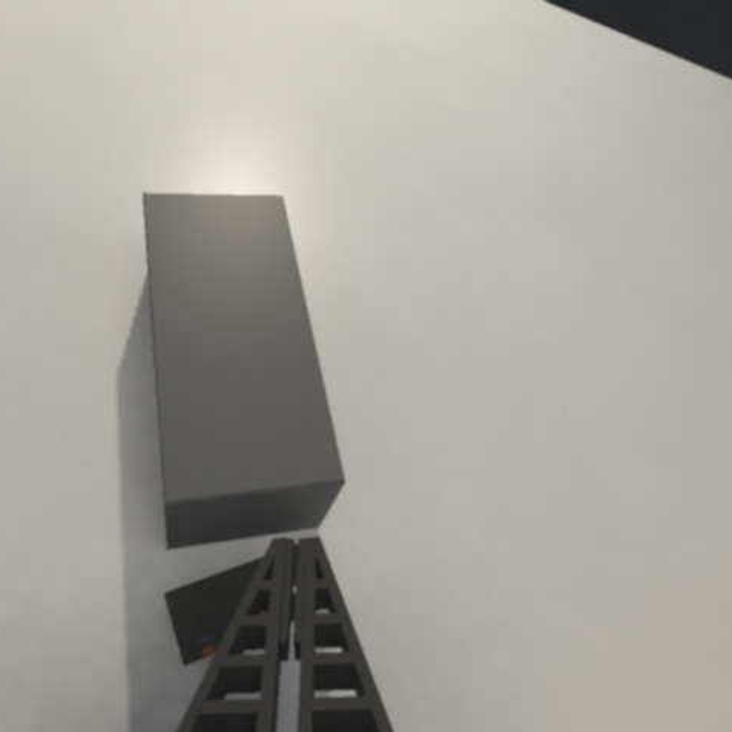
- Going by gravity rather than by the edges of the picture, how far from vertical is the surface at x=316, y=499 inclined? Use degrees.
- 0°
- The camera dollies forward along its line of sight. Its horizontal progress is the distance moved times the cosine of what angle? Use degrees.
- 55°
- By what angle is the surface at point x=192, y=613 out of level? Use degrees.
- 0°
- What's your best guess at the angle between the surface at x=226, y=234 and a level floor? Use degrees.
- 0°
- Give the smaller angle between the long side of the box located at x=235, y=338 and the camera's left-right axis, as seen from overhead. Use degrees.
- 77°
